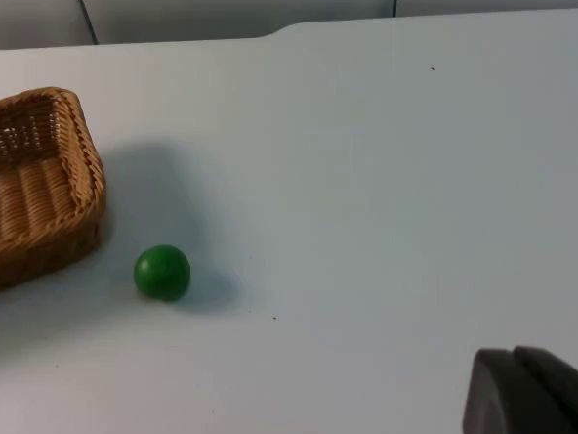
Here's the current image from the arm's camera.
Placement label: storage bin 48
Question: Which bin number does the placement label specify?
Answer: Bin 48

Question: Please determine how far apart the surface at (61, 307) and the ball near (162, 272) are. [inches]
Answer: 3.9in

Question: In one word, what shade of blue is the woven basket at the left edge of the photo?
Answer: Brown

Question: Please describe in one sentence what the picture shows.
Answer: A green ball rests on a white surface beside a brown woven basket, with part of a dark gripper visible at the lower right.

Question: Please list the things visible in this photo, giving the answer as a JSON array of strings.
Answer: ["brown woven basket", "green ball", "white table surface", "dark gripper part"]

